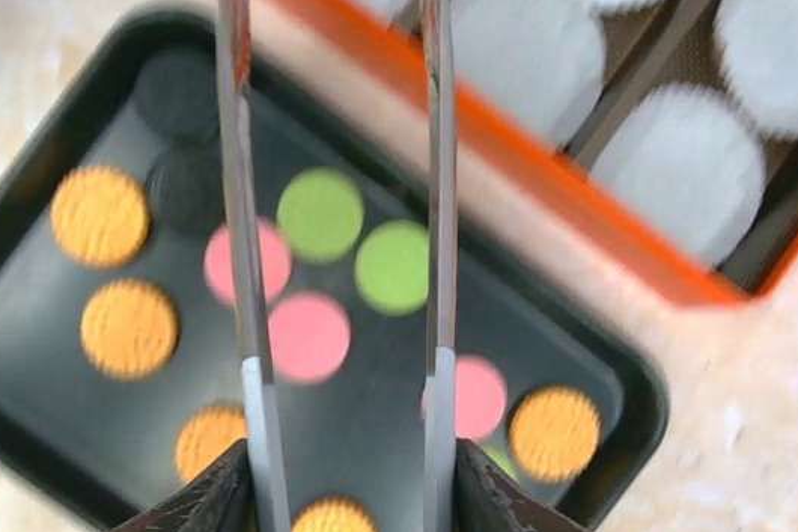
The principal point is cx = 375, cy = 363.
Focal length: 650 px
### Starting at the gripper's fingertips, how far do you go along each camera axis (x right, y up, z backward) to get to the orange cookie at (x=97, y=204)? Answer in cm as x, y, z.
(-13.7, 10.0, -17.8)

